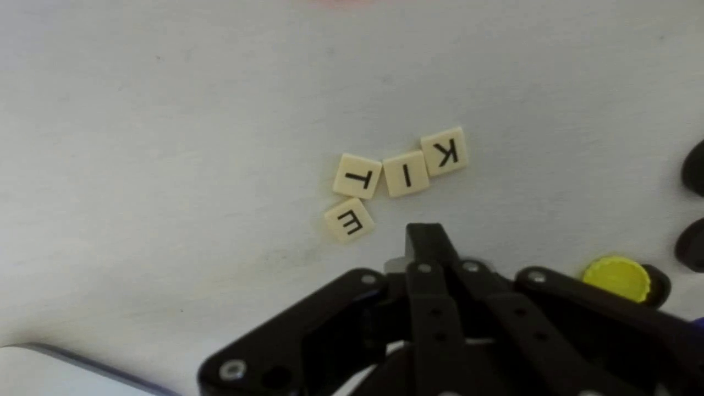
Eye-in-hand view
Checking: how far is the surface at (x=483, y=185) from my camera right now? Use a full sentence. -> The surface at (x=483, y=185) is at a depth of 19.4 centimeters.
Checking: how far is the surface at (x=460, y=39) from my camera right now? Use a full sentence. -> The surface at (x=460, y=39) is at a depth of 16.4 centimeters.
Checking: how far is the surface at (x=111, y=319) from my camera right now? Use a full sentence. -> The surface at (x=111, y=319) is at a depth of 21.3 centimeters.
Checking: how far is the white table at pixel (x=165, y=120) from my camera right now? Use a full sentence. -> The white table at pixel (x=165, y=120) is at a depth of 17.0 centimeters.
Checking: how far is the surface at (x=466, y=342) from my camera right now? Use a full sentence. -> The surface at (x=466, y=342) is at a depth of 9.0 centimeters.
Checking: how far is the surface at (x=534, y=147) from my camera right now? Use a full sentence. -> The surface at (x=534, y=147) is at a depth of 18.7 centimeters.
